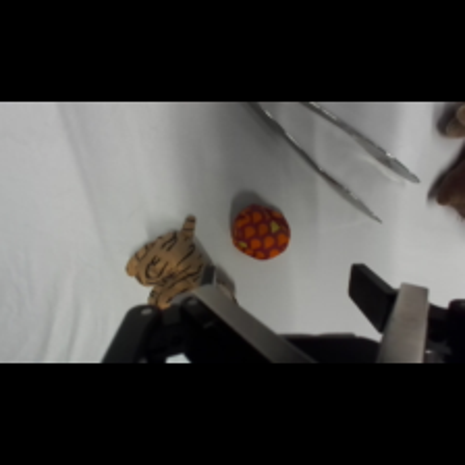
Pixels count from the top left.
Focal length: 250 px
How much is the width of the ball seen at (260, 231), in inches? Edge to edge, the ball seen at (260, 231) spans 2.5 in.
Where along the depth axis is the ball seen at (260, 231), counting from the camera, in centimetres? The distance from the camera to the ball seen at (260, 231) is 27.2 cm.
